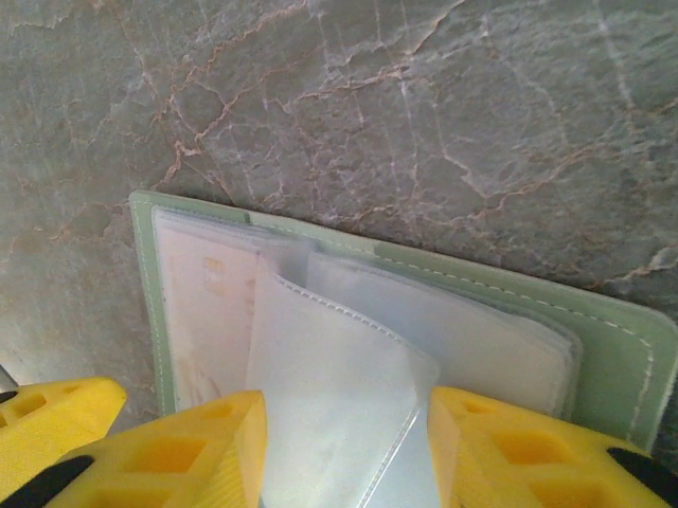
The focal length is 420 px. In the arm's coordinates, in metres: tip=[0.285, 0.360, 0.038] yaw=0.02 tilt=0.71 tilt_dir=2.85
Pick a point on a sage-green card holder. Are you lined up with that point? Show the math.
Sage-green card holder: pixel (629, 341)
Where the gripper would land if lowered straight down: (366, 389)
Gap right in the image: about 0.048 m
Gap up in the image: about 0.024 m
Image right, in the arm's axes = (cos(yaw), sin(yaw)) = (cos(0.02), sin(0.02)) = (1.000, 0.020)
Image up, in the arm's axes = (-sin(yaw), cos(yaw)) = (-0.020, 1.000)
Move = gap right * image right + gap up * image up = 0.048 * (1.000, 0.020) + 0.024 * (-0.020, 1.000) = (0.048, 0.025) m
New position = tip + move = (0.285, 0.360) + (0.048, 0.025) = (0.333, 0.385) m
Distance to move = sqrt(0.048^2 + 0.025^2) = 0.054 m
Lined up (within 0.02 m)? 0.054 >= 0.02, so no
